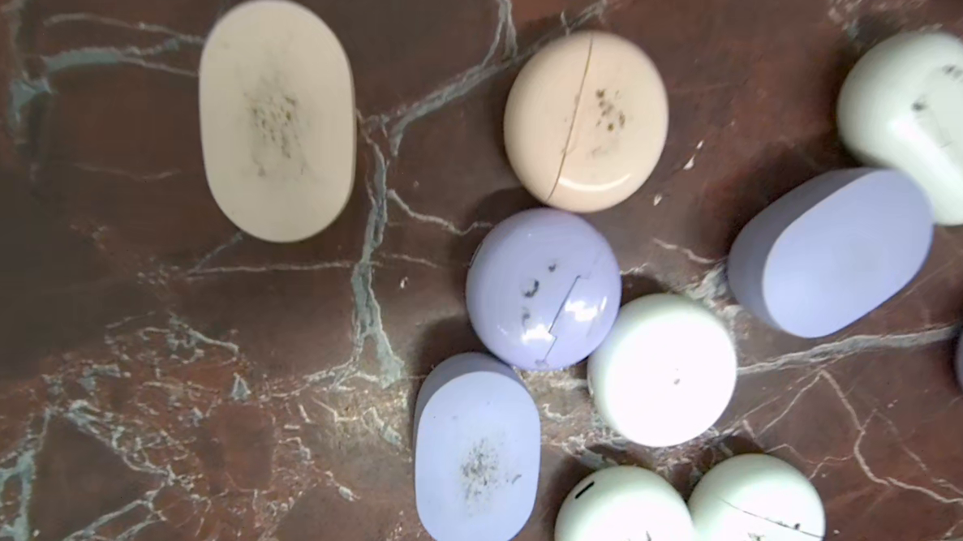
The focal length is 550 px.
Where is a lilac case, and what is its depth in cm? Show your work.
Location: (827, 254)
Opposite edges: (795, 189), (870, 311)
Size in the image = √((870 − 795)² + (311 − 189)²) = 143 px
True size ≈ 4.4 cm
Depth = focal length × true size ÷ size in the image = 550 × 4.4 ÷ 143 = 16.9 cm
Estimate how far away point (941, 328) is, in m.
0.210
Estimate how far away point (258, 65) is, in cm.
14.2
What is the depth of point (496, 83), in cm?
17.4
